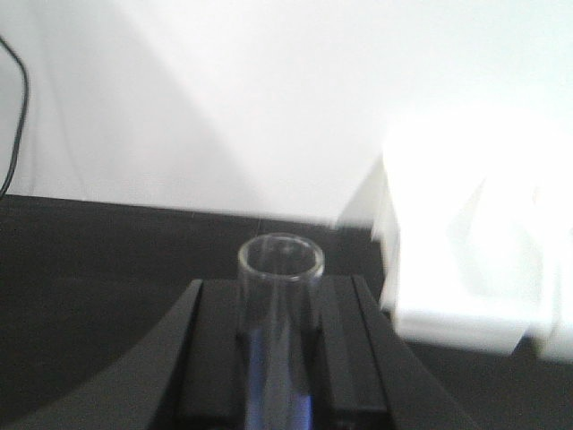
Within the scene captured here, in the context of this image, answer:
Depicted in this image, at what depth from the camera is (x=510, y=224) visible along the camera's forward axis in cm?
52.2

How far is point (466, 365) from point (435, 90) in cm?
32.8

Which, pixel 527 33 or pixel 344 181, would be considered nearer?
pixel 527 33

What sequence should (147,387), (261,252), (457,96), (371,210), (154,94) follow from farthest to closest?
1. (371,210)
2. (154,94)
3. (457,96)
4. (261,252)
5. (147,387)

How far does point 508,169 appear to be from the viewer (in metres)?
0.61

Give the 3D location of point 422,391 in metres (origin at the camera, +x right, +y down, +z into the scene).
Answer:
(0.024, 0.032, 0.073)

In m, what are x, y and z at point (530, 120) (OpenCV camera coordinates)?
(0.327, -0.100, 0.575)

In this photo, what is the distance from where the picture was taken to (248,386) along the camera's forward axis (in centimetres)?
8.9

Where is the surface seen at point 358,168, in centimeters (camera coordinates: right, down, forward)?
(11.7, -4.1, 63.1)

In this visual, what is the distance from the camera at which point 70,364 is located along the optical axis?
1.458ft

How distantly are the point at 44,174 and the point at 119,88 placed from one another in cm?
19.9

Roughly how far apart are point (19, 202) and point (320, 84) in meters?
0.50

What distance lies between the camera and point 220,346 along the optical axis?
8.6 centimetres

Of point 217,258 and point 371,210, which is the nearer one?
point 217,258

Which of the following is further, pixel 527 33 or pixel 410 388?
pixel 527 33

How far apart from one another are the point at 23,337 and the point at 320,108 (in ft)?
1.44

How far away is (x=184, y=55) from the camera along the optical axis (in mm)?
577

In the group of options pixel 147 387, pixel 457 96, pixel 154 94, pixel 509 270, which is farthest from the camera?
pixel 154 94

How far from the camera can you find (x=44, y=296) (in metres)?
0.52

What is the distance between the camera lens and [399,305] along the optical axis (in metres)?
0.45

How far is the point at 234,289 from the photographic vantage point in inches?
4.02

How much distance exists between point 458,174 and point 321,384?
59.4cm

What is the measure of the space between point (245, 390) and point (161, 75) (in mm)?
566
